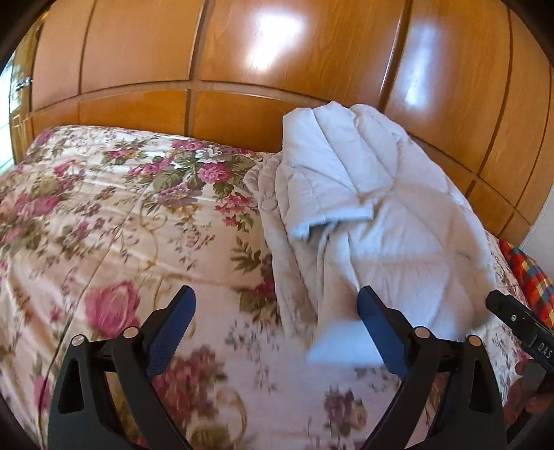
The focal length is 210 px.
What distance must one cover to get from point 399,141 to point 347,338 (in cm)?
22.4

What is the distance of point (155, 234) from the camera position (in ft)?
0.686

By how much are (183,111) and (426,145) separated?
1.875 ft

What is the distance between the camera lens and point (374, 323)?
0.085m

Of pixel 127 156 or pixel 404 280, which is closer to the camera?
pixel 404 280

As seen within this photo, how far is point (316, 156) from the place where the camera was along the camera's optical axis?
174mm

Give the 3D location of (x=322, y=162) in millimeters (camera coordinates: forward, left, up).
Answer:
(170, -41, 57)

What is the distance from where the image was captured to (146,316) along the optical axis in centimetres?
14.0

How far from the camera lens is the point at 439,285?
108mm

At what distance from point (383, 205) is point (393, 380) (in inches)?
5.87

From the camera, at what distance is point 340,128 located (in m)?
0.191

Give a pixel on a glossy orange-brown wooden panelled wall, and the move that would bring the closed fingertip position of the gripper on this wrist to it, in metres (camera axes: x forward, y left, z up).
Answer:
(311, 52), offset (0.171, -0.074, 0.381)

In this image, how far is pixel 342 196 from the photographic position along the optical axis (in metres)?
0.147

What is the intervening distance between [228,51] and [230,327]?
1.508ft

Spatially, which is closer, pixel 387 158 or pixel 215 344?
pixel 215 344

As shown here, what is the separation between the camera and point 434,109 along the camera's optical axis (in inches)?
13.02

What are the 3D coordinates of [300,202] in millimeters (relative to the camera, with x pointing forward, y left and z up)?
(147, -18, 20)
